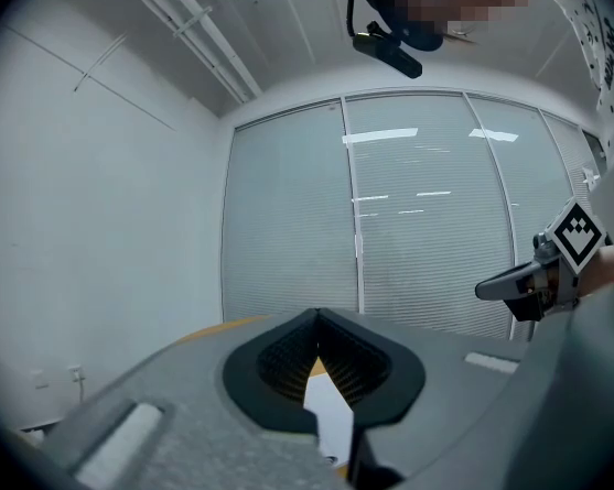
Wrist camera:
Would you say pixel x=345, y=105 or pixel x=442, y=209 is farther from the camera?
Pixel x=345, y=105
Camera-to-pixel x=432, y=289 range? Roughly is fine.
Approximately 84 cm
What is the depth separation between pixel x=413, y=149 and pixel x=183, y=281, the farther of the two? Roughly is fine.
Approximately 23 cm
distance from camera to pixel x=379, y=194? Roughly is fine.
Approximately 97 cm
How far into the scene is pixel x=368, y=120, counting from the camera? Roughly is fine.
Approximately 101 cm
